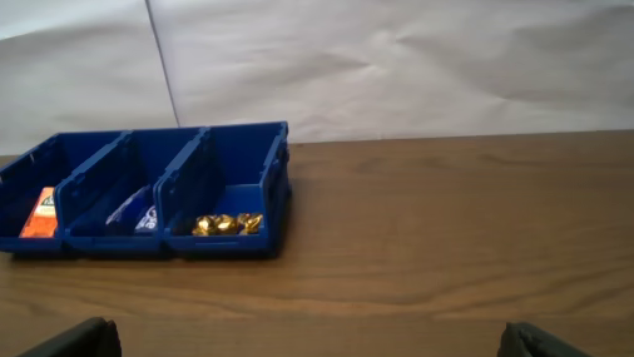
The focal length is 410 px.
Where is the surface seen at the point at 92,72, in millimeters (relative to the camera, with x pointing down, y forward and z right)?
(-156, 603, -329)

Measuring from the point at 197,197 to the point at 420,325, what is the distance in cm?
25.6

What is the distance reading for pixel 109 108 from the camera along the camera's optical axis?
628 millimetres

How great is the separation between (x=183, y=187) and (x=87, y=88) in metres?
0.333

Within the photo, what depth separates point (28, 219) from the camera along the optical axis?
1.358 ft

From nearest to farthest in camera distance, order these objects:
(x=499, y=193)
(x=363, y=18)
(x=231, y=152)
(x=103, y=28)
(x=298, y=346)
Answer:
(x=298, y=346) < (x=499, y=193) < (x=231, y=152) < (x=363, y=18) < (x=103, y=28)

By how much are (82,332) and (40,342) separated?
0.310 m

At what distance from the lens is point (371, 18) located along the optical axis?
0.534 meters

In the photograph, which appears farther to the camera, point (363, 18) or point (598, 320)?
point (363, 18)

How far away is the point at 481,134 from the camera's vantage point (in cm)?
59.6

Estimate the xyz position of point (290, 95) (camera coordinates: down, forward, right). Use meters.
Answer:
(-0.118, 0.594, -0.039)

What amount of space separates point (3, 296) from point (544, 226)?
51.9 cm

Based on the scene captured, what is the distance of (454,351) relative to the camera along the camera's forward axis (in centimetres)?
28.2

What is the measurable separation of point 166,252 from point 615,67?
0.589 metres

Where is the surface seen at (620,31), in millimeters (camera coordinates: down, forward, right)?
(-180, 513, 374)

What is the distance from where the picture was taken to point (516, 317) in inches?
12.00

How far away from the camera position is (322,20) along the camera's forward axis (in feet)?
1.776

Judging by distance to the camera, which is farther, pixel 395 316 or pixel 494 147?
pixel 494 147

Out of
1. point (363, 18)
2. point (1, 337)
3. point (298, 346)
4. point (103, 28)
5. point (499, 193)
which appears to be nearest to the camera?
point (298, 346)

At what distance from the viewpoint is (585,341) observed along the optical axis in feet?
0.924

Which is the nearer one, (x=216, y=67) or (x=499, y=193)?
(x=499, y=193)

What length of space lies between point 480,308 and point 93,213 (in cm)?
37.5

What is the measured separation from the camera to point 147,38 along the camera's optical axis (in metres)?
0.571
